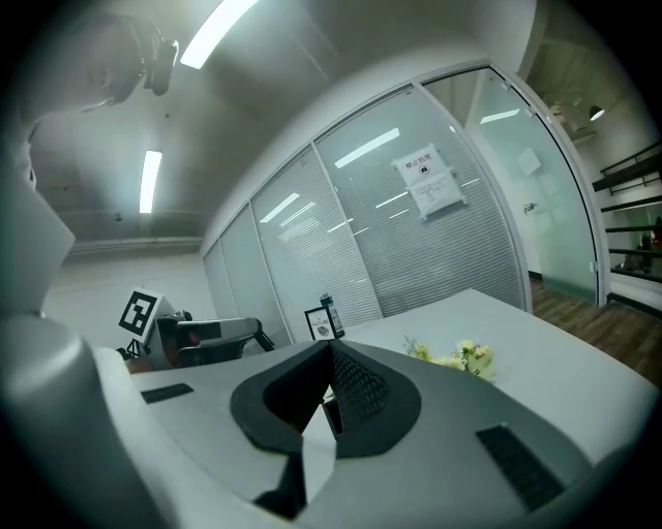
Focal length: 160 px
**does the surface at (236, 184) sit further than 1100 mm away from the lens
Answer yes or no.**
Yes

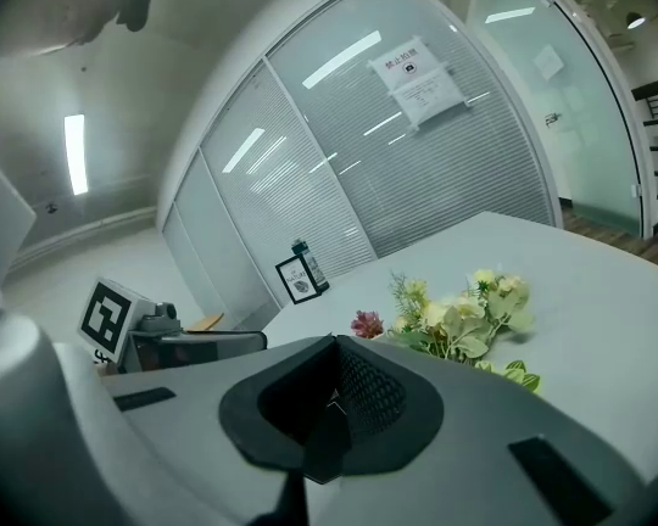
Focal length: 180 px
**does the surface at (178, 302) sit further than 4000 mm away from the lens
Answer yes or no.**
No

